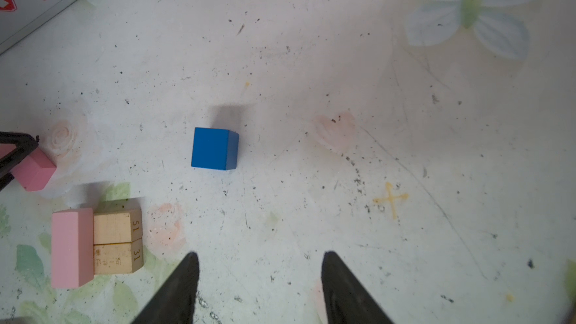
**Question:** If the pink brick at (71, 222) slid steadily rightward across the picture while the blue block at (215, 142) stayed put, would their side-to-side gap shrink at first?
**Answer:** Yes.

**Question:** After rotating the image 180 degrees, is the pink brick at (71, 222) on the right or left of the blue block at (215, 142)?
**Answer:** Right.

